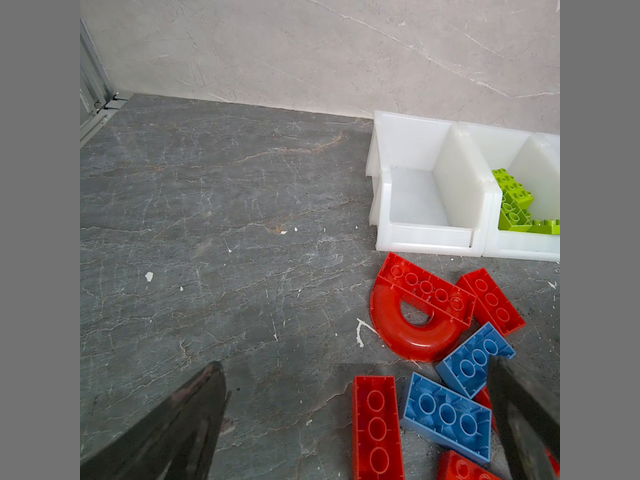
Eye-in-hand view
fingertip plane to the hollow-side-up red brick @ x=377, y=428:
50 mm
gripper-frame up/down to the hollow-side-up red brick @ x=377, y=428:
118 mm down
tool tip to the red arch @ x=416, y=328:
170 mm
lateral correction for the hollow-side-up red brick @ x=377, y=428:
right
